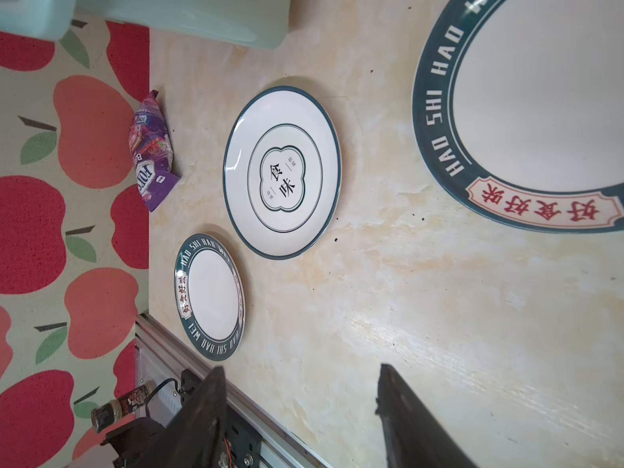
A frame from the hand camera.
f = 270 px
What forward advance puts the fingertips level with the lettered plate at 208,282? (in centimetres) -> 27.9 cm
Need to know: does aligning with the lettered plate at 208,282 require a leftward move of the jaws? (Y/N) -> Y
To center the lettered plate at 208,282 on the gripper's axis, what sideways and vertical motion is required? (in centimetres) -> left by 14.5 cm, down by 16.8 cm
